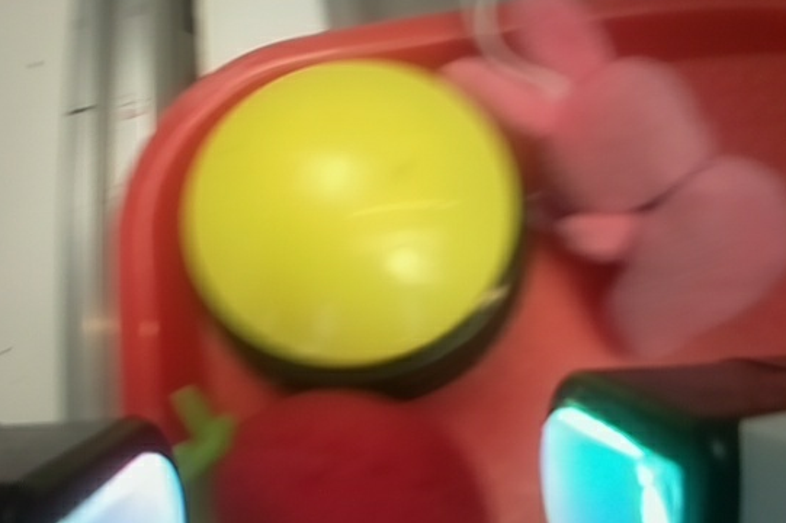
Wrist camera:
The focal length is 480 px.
<question>With x increasing to the right across the image, is the x-coordinate of the yellow button @ (350, 204) greater than that of the pink plush toy @ (699, 225)?</question>
<answer>No.</answer>
<question>Suppose the yellow button @ (350, 204) leans over sideways onto the pink plush toy @ (699, 225). Which side of the yellow button @ (350, 204) should be propped, right or left, camera's view?</question>
<answer>Right.</answer>
